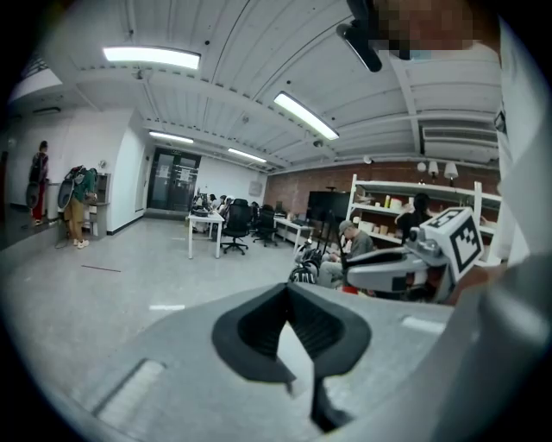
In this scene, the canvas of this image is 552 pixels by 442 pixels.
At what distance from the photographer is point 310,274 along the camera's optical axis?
5.576 ft

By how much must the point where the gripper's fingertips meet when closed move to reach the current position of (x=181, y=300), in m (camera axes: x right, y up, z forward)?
(-1.106, -0.852, 0.996)

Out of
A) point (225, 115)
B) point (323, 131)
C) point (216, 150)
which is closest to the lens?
point (323, 131)

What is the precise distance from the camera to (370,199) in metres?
2.13

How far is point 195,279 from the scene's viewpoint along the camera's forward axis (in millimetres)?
1549

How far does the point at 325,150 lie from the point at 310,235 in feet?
7.58

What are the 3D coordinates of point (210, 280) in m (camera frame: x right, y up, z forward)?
(-0.992, -0.867, 1.640)

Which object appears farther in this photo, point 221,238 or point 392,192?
point 221,238

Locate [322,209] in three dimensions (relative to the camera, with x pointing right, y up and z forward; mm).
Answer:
(1035, 254, 3127)

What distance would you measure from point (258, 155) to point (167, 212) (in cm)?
399.7

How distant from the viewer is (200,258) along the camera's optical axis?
2.13 metres

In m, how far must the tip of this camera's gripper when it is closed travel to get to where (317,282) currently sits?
1.85

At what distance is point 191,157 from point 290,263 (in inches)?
202.54

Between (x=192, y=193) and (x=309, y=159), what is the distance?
4.53 metres

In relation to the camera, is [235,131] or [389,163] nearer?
[389,163]

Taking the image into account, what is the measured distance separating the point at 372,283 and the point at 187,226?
4674 millimetres

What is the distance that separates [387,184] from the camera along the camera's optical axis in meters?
1.75

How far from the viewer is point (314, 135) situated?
8.837 ft

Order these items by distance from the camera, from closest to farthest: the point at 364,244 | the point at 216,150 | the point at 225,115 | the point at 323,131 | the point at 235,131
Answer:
1. the point at 364,244
2. the point at 323,131
3. the point at 225,115
4. the point at 235,131
5. the point at 216,150

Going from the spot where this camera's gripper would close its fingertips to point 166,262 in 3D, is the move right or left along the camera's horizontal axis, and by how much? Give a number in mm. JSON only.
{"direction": "left", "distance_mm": 1834}

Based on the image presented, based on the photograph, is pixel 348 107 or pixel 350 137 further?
pixel 350 137

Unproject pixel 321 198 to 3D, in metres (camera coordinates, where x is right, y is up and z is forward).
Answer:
(1.029, 0.540, 3.162)

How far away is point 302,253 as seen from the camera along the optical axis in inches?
114.06

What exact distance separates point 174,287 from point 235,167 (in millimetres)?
5026

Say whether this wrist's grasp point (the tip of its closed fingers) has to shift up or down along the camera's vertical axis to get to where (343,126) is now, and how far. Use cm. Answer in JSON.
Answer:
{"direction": "up", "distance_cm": 187.2}

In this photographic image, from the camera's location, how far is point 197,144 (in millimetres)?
3431

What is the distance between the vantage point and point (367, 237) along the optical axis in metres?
1.53
